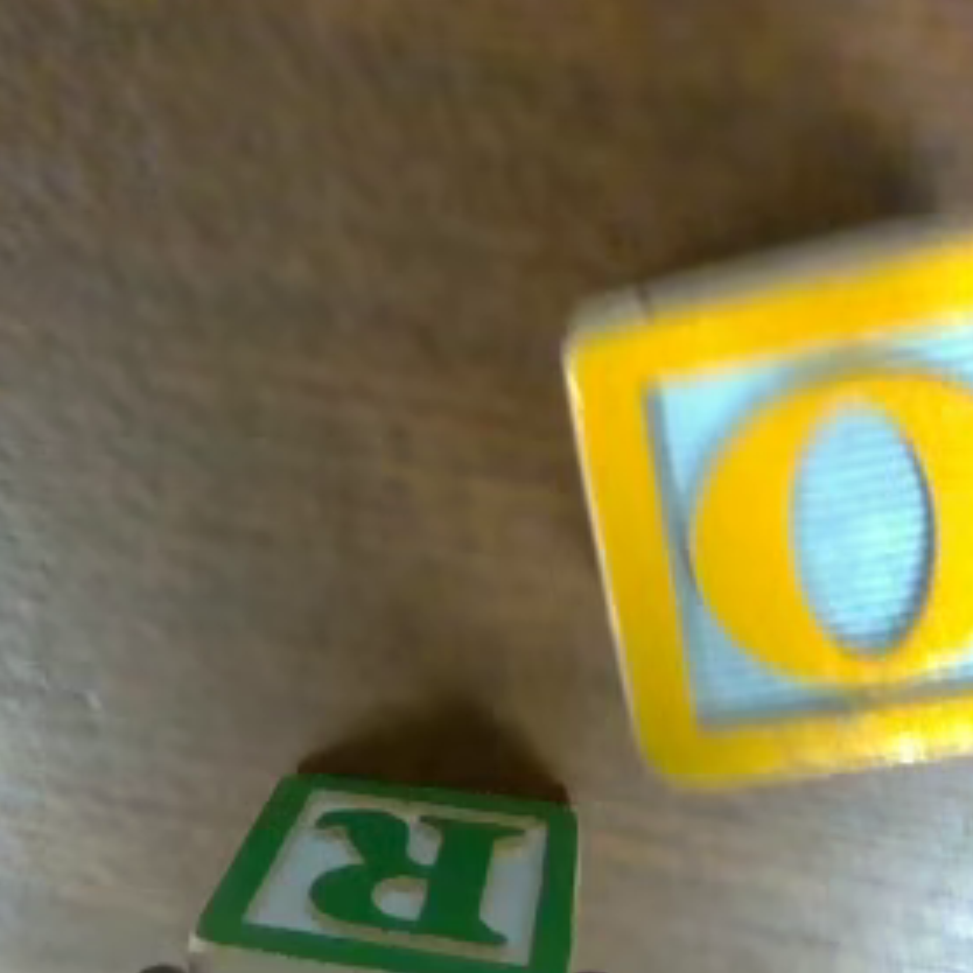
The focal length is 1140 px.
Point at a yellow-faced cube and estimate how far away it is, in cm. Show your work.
Position in the image: (852, 397)
Edge pixels: (832, 246), (896, 760)
Size in the image = √((896 - 832)² + (760 - 246)²) = 518 px
Actual size ≈ 3.4 cm
Distance from the camera = focal length × actual size / size in the image = 1140 × 3.4 / 518 = 7.5 cm
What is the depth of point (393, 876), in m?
0.09
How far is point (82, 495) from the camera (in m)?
0.11
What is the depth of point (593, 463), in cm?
7.4
